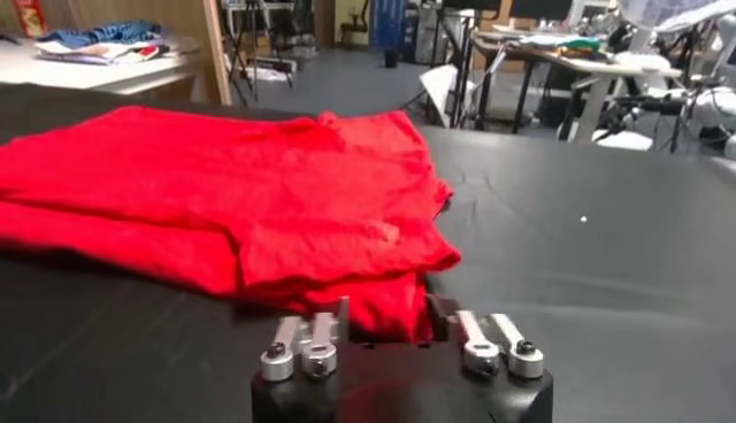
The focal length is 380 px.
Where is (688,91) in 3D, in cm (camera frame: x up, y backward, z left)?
(39.6, -117.6, -100.0)

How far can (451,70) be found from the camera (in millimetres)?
3236

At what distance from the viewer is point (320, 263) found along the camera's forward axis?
0.854 ft

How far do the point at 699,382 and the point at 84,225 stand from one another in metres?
0.427

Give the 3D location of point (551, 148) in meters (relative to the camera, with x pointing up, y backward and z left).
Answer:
(0.098, -0.535, -0.258)

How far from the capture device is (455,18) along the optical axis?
333.4cm

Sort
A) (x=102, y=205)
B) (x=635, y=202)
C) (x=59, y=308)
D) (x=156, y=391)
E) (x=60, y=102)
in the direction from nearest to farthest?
(x=156, y=391) < (x=59, y=308) < (x=102, y=205) < (x=635, y=202) < (x=60, y=102)

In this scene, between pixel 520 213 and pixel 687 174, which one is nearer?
pixel 520 213

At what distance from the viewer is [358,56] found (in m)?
6.096

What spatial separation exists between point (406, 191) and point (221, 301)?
8.30 inches

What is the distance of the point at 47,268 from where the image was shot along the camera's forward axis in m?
0.278

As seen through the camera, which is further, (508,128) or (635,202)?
(508,128)

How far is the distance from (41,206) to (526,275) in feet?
1.310

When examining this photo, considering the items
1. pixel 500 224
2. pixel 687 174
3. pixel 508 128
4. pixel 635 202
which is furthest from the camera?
pixel 508 128

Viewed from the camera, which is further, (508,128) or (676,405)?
(508,128)

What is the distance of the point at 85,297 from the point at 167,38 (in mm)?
1094

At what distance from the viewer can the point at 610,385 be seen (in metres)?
0.213

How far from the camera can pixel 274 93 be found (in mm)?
3965

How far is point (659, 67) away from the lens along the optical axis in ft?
4.012

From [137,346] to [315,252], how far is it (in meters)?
0.120

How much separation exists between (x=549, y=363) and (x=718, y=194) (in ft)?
1.246

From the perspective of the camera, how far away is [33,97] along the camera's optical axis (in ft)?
2.083

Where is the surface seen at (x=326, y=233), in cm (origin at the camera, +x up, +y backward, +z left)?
(-1.2, -27.3, 3.2)
